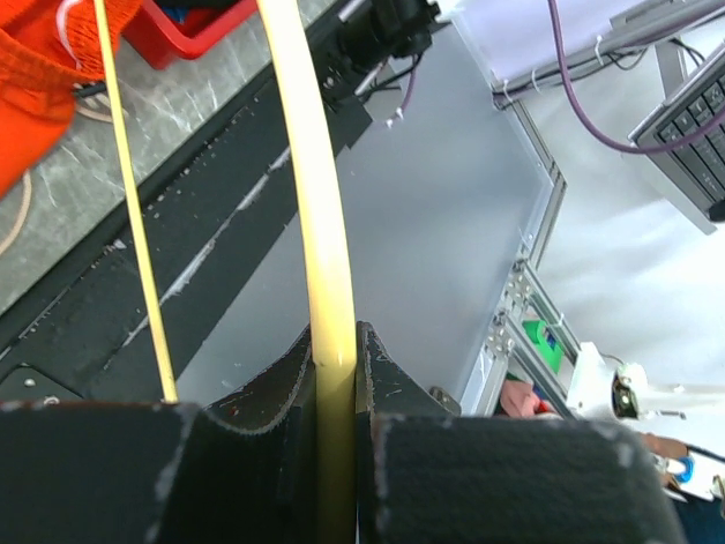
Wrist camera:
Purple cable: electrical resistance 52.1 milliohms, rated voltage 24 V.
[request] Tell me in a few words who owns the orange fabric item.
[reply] Can't tell from the photo.
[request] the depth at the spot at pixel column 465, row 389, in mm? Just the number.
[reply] 703
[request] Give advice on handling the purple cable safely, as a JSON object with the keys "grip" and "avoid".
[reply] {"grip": "hold it gently and leave some slack", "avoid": "pulling hard or bending it sharply"}
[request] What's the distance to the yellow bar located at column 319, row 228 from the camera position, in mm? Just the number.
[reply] 105
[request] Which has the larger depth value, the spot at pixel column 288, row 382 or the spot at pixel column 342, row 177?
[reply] spot at pixel column 342, row 177
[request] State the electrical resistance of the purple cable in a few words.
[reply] 52.1 milliohms
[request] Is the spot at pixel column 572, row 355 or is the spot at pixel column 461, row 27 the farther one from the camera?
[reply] spot at pixel column 572, row 355
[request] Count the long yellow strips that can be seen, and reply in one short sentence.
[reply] There are two long yellow strips in view.
